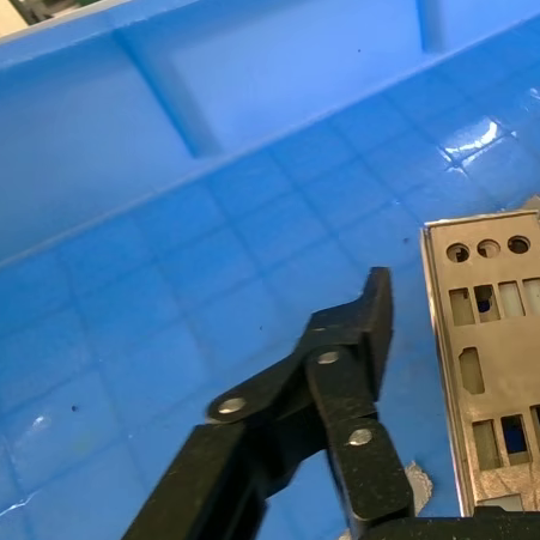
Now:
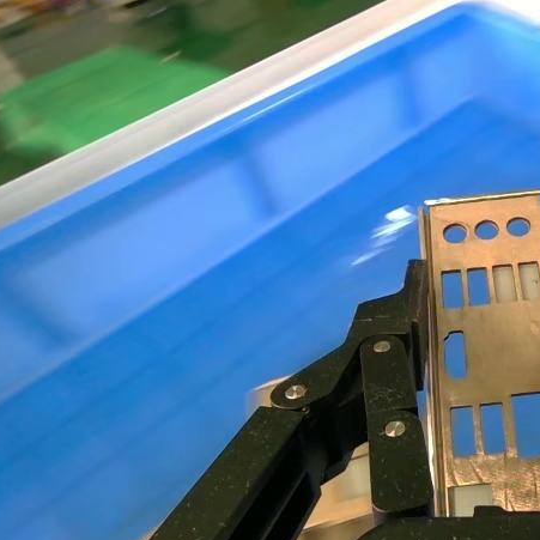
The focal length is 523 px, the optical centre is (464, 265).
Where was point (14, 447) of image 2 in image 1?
[154, 251]
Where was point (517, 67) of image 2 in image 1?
out of view
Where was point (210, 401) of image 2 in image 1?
[359, 240]
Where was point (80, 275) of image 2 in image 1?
[232, 72]
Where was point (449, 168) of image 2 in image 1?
out of view
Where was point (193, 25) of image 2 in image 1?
out of view
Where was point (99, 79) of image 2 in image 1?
out of view
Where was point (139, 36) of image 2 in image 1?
out of view
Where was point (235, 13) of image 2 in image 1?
out of view
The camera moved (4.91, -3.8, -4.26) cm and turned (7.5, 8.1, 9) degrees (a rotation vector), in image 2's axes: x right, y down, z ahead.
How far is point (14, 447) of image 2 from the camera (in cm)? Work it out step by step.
Same point in image 1: (154, 251)
Lens distortion: too large to triangulate
Estimated depth ≈ 22.7 cm
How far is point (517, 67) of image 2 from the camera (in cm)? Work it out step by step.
Same point in image 1: out of view, so can't triangulate
Estimated depth ≈ 36.4 cm
